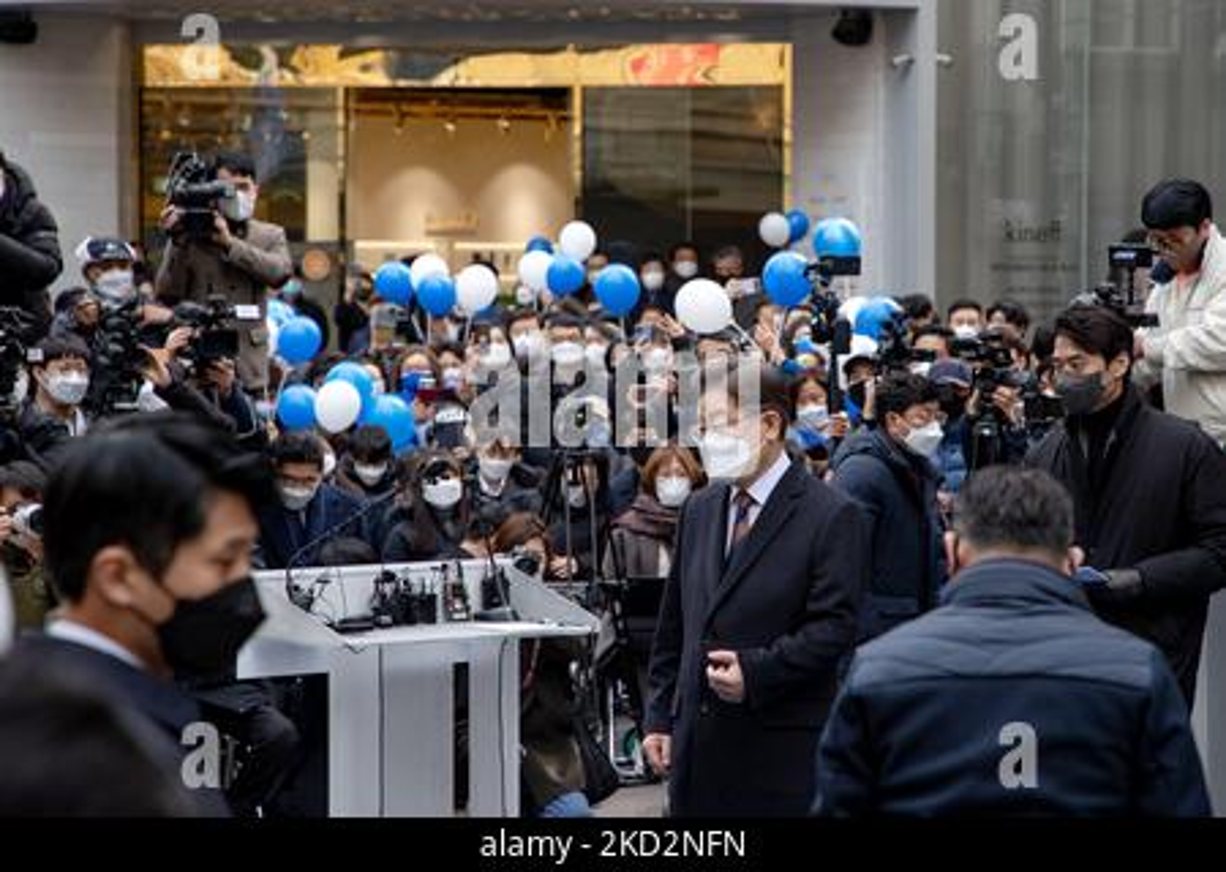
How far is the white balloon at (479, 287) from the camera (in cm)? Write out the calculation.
Endpoints: (472, 264), (472, 316)
True size ≈ 35.2 cm
Apparent size = 316 − 264 = 52 px
Focal length ≈ 2450 px
Distance = focal length × true size / apparent size = 2450 × 35.2 / 52 = 1658.5 cm
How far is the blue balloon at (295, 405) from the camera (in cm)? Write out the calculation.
Endpoints: (296, 383), (296, 431)
True size ≈ 24.3 cm
Apparent size = 431 − 383 = 48 px
Distance = focal length × true size / apparent size = 2450 × 24.3 / 48 = 1240.3 cm
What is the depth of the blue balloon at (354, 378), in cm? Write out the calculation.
Endpoints: (331, 367), (373, 405)
True size ≈ 29.8 cm
Apparent size = √((373 − 331)² + (405 − 367)²) = 57 px
Distance = focal length × true size / apparent size = 2450 × 29.8 / 57 = 1280.9 cm
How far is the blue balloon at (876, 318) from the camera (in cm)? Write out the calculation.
Endpoints: (888, 298), (859, 335)
True size ≈ 27.3 cm
Apparent size = √((888 − 859)² + (335 − 298)²) = 47 px
Distance = focal length × true size / apparent size = 2450 × 27.3 / 47 = 1423.1 cm
